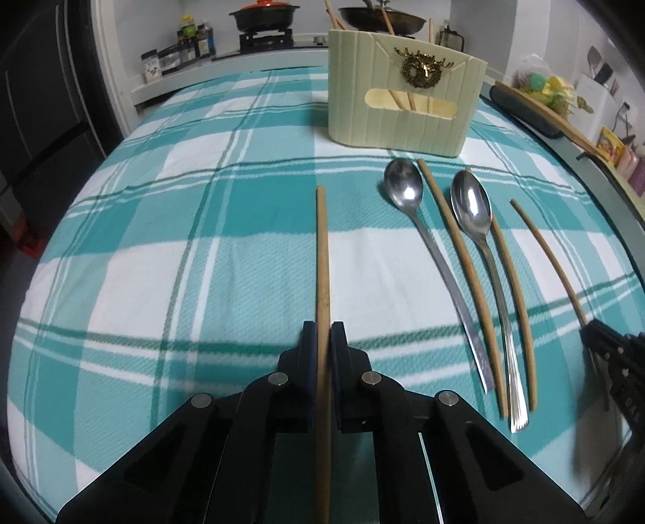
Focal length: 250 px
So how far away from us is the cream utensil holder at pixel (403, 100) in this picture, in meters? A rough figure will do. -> The depth is 0.19 m.
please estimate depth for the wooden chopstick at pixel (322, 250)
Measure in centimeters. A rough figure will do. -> About 15 cm from the camera.
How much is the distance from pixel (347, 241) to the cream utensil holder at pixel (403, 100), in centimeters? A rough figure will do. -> Just about 15 cm.
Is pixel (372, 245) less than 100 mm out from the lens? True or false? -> False.
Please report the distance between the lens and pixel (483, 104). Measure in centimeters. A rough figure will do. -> I'd say 43 cm.
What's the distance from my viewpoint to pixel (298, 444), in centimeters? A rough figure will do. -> It's 9 cm away.
